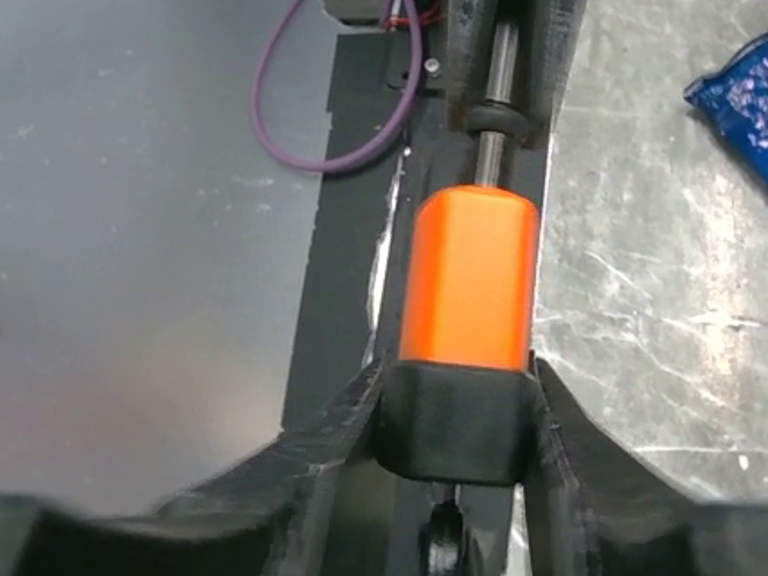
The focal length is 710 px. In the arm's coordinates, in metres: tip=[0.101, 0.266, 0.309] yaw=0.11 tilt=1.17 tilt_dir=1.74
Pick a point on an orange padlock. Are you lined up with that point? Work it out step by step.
Orange padlock: pixel (472, 274)
Spot straight below the gripper: (459, 375)
Offset right in the picture: about 0.011 m
Offset up in the picture: about 0.005 m
Picture right, in the arm's axes = (cos(yaw), sin(yaw)) = (cos(0.11), sin(0.11)) = (0.994, 0.110)
Picture up, in the arm's axes = (-sin(yaw), cos(yaw)) = (-0.110, 0.994)
Move = offset right * picture right + offset up * picture up = 0.011 * (0.994, 0.110) + 0.005 * (-0.110, 0.994) = (0.010, 0.006) m
New position = tip + move = (0.101, 0.266) + (0.010, 0.006) = (0.111, 0.272) m
Length of the move = sqrt(0.010^2 + 0.006^2) = 0.012 m
Lined up (within 0.02 m)? 0.012 < 0.02, so yes
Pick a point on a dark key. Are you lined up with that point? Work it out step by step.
Dark key: pixel (443, 567)
Spot straight below the gripper: (459, 375)
Offset right in the picture: about 0.005 m, ignoring height (the point only appears left of the landing spot because of the viewpoint)
Offset up in the picture: about -0.035 m
Picture right, in the arm's axes = (cos(yaw), sin(yaw)) = (cos(0.11), sin(0.11)) = (0.994, 0.110)
Picture up, in the arm's axes = (-sin(yaw), cos(yaw)) = (-0.110, 0.994)
Move = offset right * picture right + offset up * picture up = 0.005 * (0.994, 0.110) + (-0.035) * (-0.110, 0.994) = (0.009, -0.034) m
New position = tip + move = (0.101, 0.266) + (0.009, -0.034) = (0.110, 0.232) m
Length of the move = sqrt(0.009^2 + (-0.034)^2) = 0.035 m
Lined up (within 0.02 m)? 0.035 >= 0.02, so no
